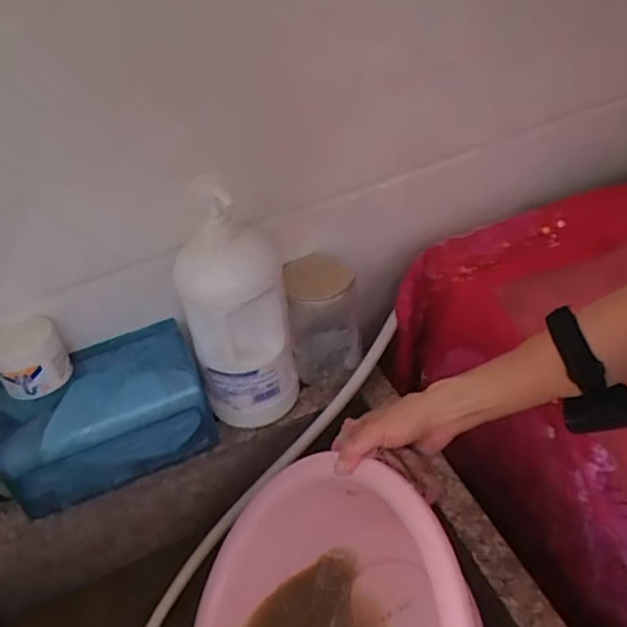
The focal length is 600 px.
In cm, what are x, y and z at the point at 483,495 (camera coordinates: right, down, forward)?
(21.7, 23.3, 76.8)

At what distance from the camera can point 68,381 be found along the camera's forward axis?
62.9 cm

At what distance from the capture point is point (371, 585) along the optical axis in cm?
61.6

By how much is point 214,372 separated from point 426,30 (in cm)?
40.4

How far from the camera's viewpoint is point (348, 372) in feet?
2.557

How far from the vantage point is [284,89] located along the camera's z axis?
0.628 metres

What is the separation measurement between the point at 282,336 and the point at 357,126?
0.824 feet

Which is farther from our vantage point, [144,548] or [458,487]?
[144,548]

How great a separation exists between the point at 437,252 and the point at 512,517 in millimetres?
341

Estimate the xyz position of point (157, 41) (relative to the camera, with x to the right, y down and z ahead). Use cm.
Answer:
(-17.6, -30.7, 67.9)

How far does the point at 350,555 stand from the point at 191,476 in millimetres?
223

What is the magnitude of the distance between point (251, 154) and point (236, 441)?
0.353 metres

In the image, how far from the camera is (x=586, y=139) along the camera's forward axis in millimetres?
856

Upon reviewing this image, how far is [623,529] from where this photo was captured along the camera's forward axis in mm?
573

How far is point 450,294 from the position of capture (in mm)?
733

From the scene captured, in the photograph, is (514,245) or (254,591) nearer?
(254,591)

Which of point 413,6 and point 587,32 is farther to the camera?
point 587,32

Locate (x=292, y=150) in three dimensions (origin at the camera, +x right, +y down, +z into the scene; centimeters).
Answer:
(-2.6, -19.9, 73.3)

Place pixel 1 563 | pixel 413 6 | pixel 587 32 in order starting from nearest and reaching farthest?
1. pixel 413 6
2. pixel 587 32
3. pixel 1 563

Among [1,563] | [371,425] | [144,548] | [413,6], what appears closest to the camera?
[413,6]

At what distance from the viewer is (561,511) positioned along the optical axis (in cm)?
66.4

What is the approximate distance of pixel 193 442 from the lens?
67.5 centimetres

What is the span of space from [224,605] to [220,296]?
1.085ft
